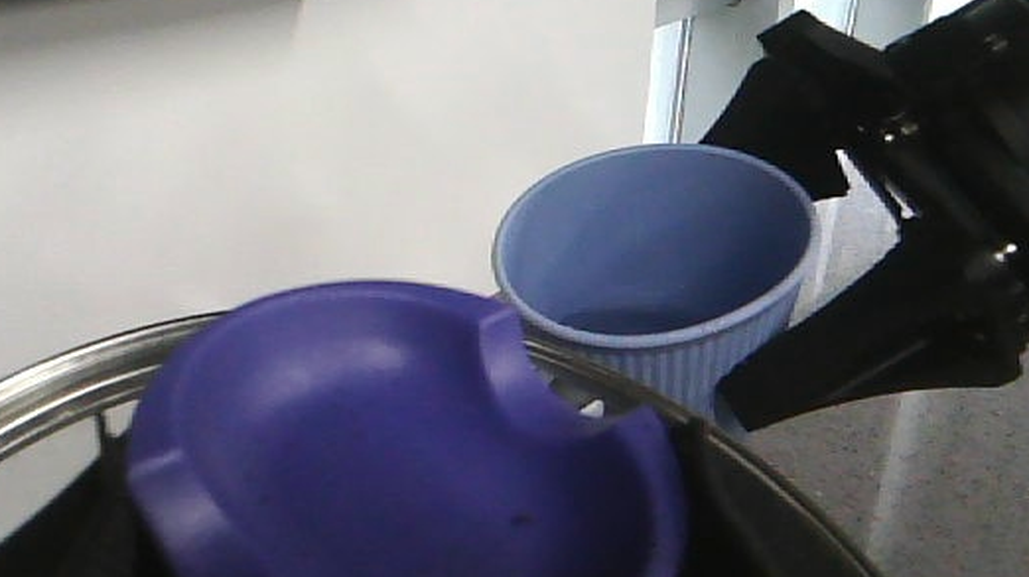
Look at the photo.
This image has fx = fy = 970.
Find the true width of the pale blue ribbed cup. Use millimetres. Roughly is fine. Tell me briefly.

Just about 82 millimeters.

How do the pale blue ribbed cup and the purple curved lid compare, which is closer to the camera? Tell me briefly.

Closer: the purple curved lid

